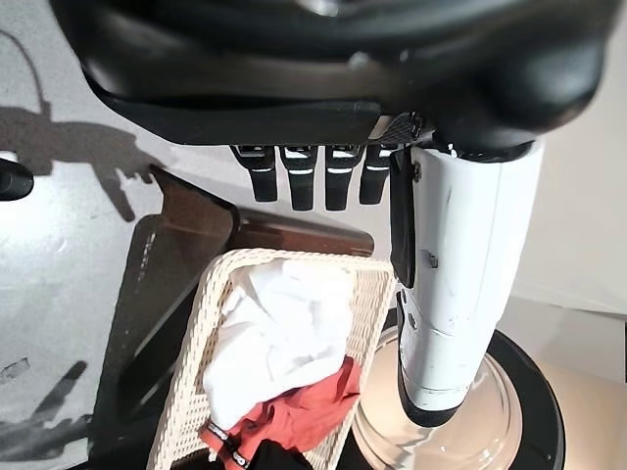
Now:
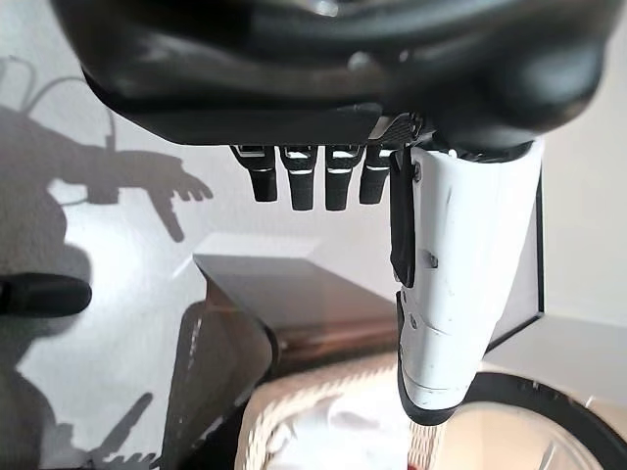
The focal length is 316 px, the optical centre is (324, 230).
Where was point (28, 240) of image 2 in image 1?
out of view
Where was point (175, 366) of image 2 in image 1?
[125, 276]
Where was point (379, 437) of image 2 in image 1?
[325, 305]
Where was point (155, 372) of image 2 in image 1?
[102, 278]
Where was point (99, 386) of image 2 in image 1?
[40, 282]
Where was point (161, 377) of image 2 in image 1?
[108, 284]
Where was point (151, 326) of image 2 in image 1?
[101, 231]
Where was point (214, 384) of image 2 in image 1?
[164, 300]
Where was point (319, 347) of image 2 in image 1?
[278, 226]
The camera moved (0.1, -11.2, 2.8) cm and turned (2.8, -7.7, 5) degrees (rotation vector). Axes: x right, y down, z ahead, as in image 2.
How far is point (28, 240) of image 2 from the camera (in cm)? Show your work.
Match in image 1: out of view, so can't triangulate
Depth ≈ 46.3 cm
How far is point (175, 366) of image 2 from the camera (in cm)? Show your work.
Match in image 1: (125, 276)
Lens distortion: small
Without the rotation = (125, 276) rotated by (-2.8, 7.7, -5) degrees = (183, 303)
Disparity in y = 303 - 366 = -63 px
Pixels from centre = 303 - 230 = 73 px
Depth = (focal length · move down - pixels from centre · move ahead) / disparity = (316 · (-11.2) - 73 · 2.8) / (-63) = (-3539.2 - 204.4) / (-63) = -3743.6 / (-63) = 59.4 cm
